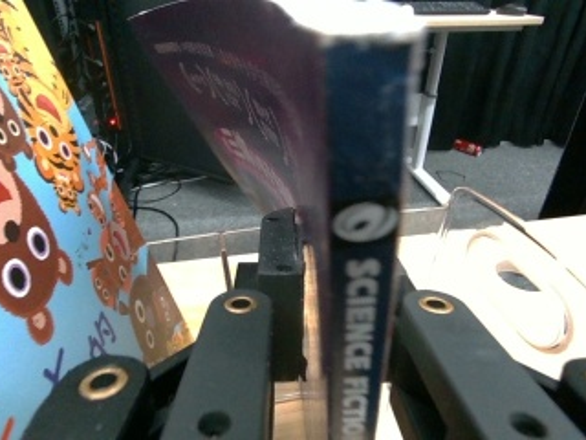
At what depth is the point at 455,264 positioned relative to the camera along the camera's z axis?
0.891 ft

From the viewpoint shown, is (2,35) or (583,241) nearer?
(2,35)

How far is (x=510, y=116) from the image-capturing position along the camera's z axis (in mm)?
2271

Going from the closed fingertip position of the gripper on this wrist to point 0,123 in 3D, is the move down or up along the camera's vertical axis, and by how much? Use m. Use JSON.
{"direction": "up", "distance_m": 0.039}

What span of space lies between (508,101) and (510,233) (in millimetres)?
2295

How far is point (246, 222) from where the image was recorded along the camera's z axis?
162.9 cm

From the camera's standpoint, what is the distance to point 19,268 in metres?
0.113

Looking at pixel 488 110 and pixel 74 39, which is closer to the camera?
pixel 74 39

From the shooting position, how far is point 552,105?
7.416 feet

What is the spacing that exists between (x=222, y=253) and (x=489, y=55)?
90.01 inches

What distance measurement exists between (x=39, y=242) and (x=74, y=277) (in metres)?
0.021

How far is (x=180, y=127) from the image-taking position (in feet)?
5.455

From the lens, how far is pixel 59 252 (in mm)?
138

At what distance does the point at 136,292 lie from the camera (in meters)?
0.199

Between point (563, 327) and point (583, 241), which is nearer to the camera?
point (563, 327)

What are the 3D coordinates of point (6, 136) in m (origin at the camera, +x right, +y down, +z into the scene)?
(-0.094, -0.027, 0.125)

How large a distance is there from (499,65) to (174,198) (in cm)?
175.9

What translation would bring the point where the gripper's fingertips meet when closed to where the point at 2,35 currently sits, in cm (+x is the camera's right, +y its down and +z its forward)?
(-11.1, -7.5, 2.6)

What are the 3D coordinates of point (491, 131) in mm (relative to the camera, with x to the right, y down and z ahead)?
(1113, -499, 2274)

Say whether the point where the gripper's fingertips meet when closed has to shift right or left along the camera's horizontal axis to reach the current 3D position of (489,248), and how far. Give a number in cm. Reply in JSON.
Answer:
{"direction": "right", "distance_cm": 11.4}

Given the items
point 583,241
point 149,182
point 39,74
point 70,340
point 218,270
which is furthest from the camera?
point 149,182

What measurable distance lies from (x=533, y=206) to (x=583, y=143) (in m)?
0.572

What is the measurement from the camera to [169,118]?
5.486ft

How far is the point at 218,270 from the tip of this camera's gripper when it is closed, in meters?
0.158

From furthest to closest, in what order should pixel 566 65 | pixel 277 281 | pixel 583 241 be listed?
pixel 566 65
pixel 583 241
pixel 277 281

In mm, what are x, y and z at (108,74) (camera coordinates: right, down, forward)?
(-764, -604, 1611)
